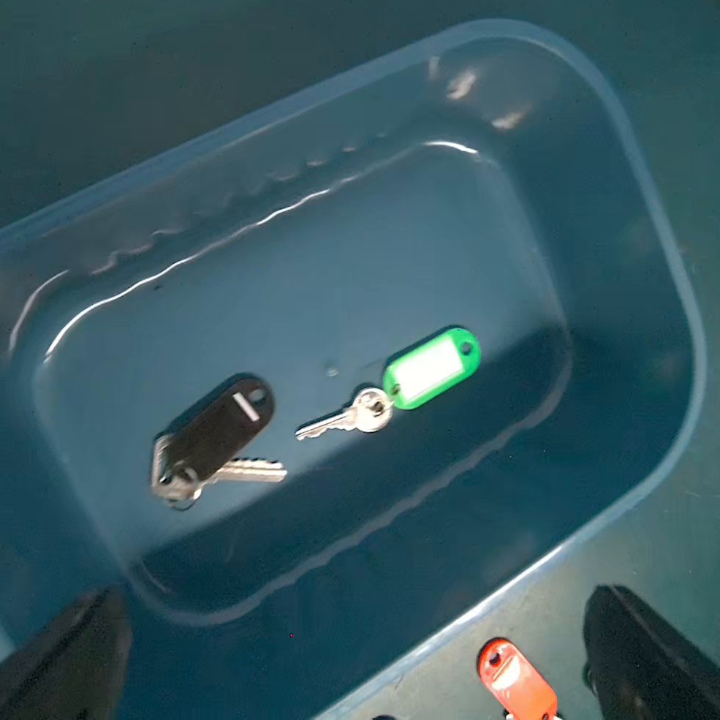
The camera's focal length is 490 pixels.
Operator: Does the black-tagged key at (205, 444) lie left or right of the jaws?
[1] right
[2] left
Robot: [2]
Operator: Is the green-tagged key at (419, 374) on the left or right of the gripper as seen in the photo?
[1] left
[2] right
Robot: [2]
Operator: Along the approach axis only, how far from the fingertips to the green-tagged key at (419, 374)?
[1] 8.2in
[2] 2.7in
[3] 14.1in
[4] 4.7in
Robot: [4]
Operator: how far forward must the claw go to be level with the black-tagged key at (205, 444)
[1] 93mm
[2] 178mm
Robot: [1]
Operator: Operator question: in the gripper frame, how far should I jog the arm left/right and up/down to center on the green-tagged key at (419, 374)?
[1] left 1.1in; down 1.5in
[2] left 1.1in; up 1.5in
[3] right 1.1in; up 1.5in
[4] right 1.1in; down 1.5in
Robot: [4]
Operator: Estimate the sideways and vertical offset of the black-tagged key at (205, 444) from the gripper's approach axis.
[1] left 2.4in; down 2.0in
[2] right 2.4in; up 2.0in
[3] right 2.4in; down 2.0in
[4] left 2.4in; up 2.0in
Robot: [1]
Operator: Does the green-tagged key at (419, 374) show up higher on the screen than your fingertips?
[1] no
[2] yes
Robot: [2]
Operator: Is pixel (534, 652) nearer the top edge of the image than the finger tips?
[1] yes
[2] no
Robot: [2]
